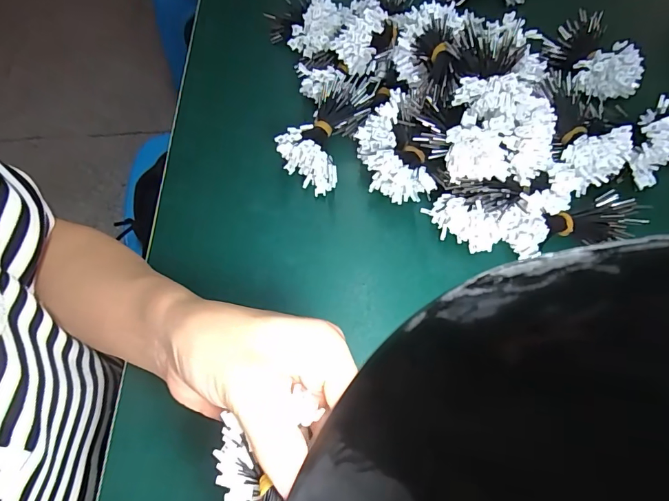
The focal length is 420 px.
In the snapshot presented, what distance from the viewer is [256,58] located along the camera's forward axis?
1.438ft

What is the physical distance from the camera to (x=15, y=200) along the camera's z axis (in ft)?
0.893

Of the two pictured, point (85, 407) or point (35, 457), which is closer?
point (35, 457)

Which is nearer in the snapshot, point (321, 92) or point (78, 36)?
point (321, 92)

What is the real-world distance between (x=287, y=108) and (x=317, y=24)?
79 mm

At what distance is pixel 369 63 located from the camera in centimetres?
36.8

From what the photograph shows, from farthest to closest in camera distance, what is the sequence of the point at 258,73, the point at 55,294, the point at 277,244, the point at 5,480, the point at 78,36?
the point at 78,36, the point at 258,73, the point at 277,244, the point at 55,294, the point at 5,480

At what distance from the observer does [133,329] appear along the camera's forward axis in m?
0.223

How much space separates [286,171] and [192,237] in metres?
0.095

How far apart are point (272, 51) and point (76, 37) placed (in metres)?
1.861

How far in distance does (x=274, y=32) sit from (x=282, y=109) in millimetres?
104

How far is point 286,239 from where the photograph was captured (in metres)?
0.332

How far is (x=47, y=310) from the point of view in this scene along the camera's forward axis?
28.0 centimetres

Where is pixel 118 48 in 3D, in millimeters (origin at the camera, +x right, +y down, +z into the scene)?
(-921, -856, 1789)

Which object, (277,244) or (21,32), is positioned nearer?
(277,244)

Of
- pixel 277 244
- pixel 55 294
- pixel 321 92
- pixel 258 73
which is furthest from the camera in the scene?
pixel 258 73

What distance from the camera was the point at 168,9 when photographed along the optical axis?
1048 millimetres

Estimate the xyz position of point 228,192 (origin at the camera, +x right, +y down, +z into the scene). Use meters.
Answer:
(-0.091, -0.050, 0.358)

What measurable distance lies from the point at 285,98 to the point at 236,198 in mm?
122

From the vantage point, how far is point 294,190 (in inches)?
13.81

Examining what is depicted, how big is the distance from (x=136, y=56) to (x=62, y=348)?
1.872 metres

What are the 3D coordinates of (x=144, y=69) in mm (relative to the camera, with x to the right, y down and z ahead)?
(-814, -770, 1796)

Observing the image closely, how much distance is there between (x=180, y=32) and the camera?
1.086 m
